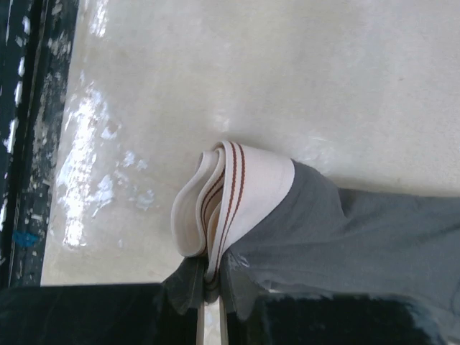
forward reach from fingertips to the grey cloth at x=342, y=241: 2 cm
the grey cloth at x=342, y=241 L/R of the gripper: right
